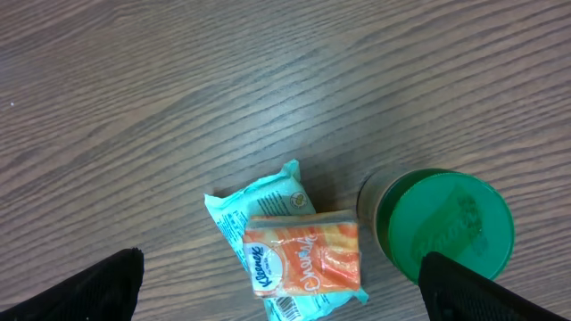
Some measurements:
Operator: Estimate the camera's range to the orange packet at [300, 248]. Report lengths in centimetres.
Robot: ~18.7 cm
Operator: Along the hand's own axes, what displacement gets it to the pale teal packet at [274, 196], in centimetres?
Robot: 0.7 cm left, 4.0 cm down and 10.6 cm forward
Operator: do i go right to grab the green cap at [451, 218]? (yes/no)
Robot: yes
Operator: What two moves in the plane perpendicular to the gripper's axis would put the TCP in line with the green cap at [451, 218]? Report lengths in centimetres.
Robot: 8.9 cm right and 2.1 cm down
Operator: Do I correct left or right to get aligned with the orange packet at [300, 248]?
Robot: right
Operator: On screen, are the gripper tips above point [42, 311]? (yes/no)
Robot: yes
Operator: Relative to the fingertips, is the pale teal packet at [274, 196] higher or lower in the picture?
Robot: higher
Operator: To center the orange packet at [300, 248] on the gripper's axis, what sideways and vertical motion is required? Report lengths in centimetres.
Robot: 1.1 cm right and 5.9 cm down
